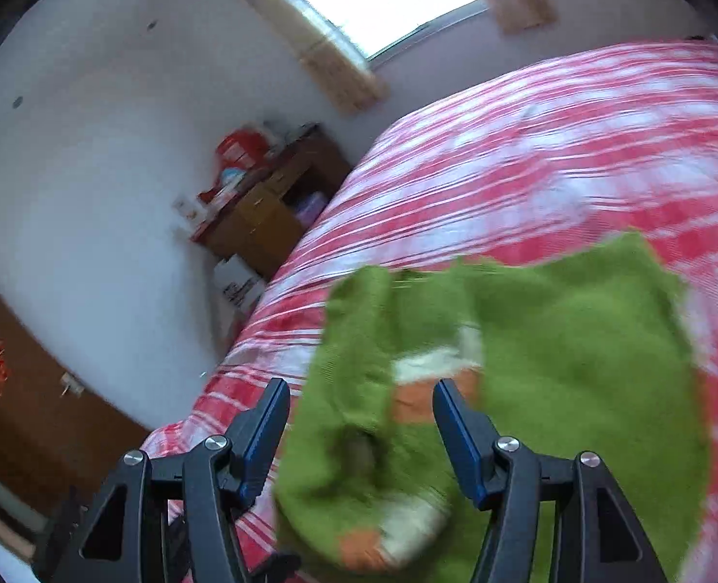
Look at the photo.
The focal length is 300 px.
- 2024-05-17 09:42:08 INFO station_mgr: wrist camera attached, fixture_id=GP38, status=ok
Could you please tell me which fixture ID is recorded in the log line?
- The fixture ID is GP38.
- Quick one: depth of the sweater at pixel (551, 361)?
- Roughly 0.149m
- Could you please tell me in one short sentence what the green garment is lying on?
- The green garment is lying on a red and white plaid bedsheet.
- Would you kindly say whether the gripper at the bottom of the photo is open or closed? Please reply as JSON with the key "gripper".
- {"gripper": "open"}
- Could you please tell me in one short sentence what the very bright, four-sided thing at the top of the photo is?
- It is a window with daylight coming through it.
